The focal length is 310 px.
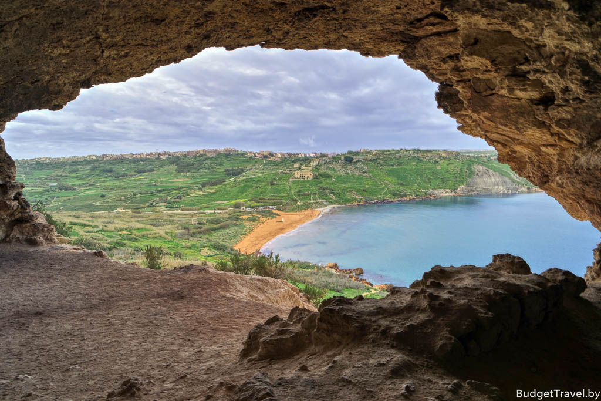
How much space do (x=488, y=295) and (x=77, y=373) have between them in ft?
16.4

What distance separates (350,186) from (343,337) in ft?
171

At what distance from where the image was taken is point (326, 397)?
2488 mm

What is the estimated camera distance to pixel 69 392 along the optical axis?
342cm

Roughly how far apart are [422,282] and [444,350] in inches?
68.2

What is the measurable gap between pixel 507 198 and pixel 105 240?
58.0 metres

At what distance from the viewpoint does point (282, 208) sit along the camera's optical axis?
44281 mm

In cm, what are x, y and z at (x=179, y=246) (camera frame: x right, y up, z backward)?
(-968, -366, -2478)

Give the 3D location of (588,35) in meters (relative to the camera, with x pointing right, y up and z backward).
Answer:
(3.35, 1.92, -3.61)

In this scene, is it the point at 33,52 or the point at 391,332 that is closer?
the point at 391,332

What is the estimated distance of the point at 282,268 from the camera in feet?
43.6

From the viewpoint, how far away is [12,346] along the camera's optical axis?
4.62 m

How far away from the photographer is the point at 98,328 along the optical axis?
17.3ft

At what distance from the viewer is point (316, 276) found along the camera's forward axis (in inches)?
676

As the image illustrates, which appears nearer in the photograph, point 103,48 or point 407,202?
point 103,48

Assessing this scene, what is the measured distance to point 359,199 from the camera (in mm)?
50875

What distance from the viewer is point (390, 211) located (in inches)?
1783

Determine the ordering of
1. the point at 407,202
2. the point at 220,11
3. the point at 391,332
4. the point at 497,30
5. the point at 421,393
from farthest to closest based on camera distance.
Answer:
the point at 407,202
the point at 220,11
the point at 497,30
the point at 391,332
the point at 421,393

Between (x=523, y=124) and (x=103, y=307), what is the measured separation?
353 inches

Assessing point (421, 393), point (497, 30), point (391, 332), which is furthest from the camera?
point (497, 30)

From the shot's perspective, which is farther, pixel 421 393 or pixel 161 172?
pixel 161 172

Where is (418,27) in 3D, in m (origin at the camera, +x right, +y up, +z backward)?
(2.44, 3.56, -6.40)

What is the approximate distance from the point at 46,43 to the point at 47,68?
3.38 ft
